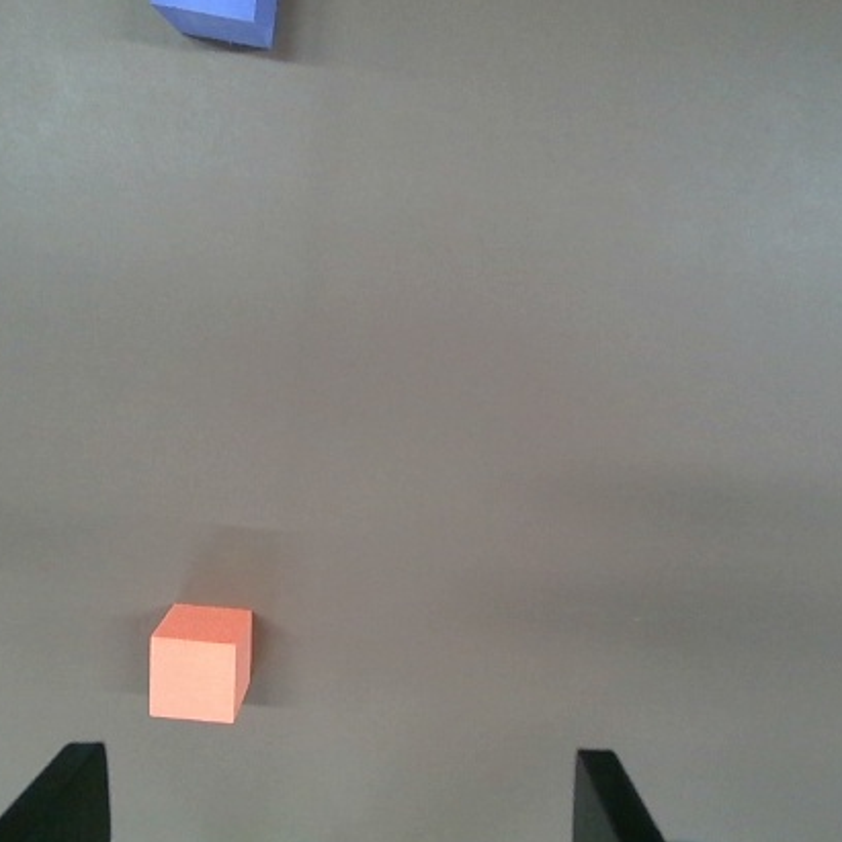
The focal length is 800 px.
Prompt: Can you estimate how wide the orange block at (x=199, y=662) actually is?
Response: 3 inches

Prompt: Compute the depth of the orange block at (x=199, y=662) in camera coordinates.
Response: 22 inches

